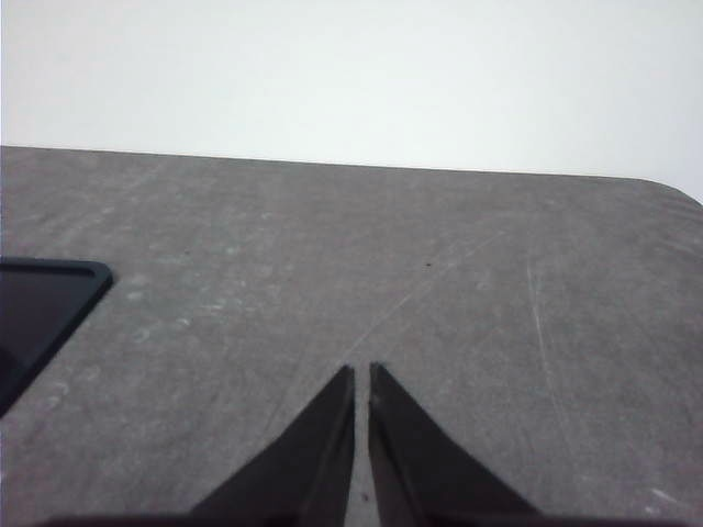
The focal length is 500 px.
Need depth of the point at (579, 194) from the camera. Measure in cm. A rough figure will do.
That's 66 cm.

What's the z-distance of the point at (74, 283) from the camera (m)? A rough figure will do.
Depth: 0.40 m.

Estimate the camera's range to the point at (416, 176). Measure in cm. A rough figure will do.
Approximately 69 cm.

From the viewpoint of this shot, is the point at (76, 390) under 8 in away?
No

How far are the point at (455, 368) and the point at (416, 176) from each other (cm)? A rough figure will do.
I'd say 40 cm.

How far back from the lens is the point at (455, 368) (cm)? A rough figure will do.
That's 34 cm.

